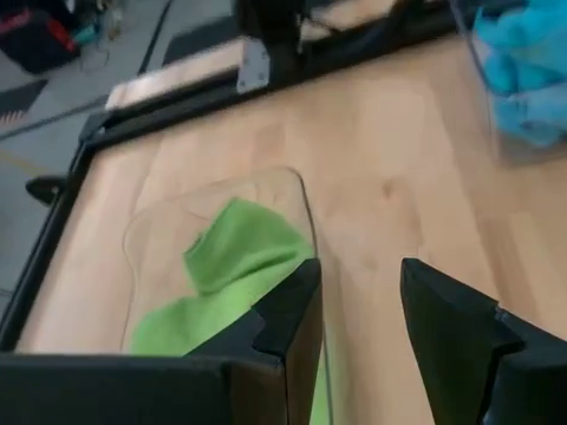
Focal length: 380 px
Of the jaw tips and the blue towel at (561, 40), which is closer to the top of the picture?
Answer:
the blue towel at (561, 40)
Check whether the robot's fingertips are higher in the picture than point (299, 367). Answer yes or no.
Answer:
yes
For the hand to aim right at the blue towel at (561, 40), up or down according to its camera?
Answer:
up
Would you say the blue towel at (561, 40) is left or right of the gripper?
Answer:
right
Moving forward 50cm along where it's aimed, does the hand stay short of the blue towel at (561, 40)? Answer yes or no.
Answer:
no
